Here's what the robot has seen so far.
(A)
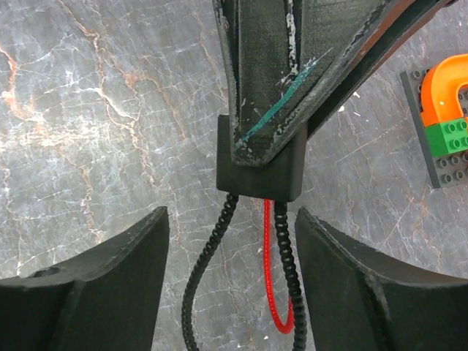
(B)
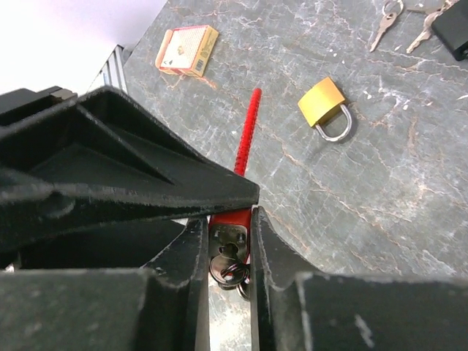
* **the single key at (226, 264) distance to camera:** 130 mm
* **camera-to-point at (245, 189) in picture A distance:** 120 mm
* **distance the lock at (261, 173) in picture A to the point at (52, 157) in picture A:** 196 mm
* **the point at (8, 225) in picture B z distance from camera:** 82 mm
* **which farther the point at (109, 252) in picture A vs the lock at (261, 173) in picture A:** The lock at (261, 173) in picture A
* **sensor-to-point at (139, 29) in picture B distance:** 680 mm
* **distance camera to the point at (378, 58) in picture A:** 105 mm
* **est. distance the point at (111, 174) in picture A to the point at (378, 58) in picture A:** 210 mm
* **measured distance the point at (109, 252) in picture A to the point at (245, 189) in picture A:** 53 mm
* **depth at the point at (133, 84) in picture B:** 580 mm
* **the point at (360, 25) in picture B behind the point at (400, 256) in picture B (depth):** 68 mm
